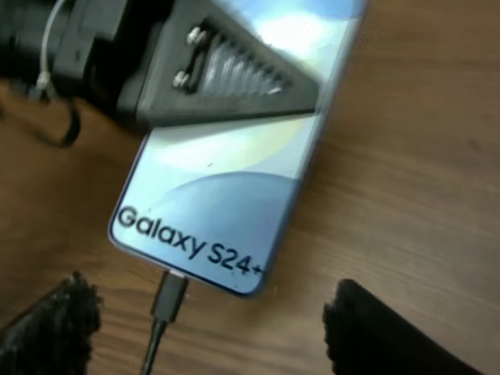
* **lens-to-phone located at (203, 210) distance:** 18.3 cm
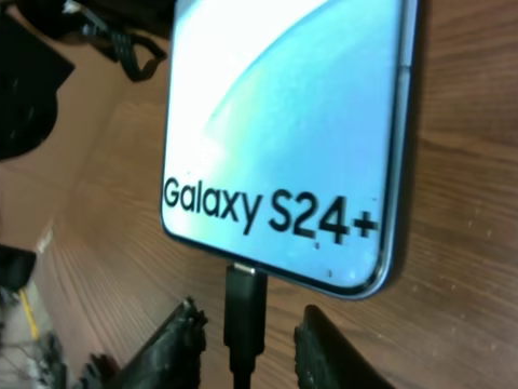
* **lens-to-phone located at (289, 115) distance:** 7.4 cm
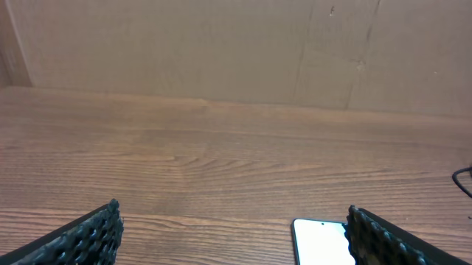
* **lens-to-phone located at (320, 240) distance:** 28.0 cm
